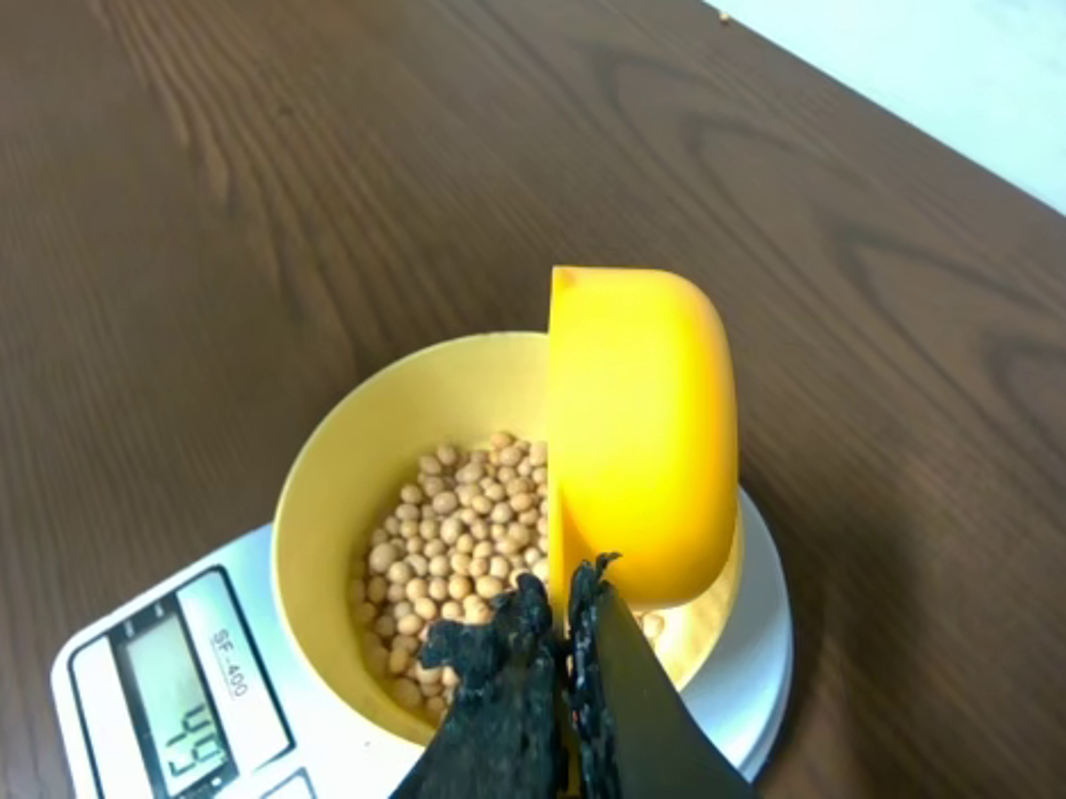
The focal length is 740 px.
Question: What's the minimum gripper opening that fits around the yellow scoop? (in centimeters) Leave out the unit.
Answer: 3.0

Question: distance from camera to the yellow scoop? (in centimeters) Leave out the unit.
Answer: 11.0

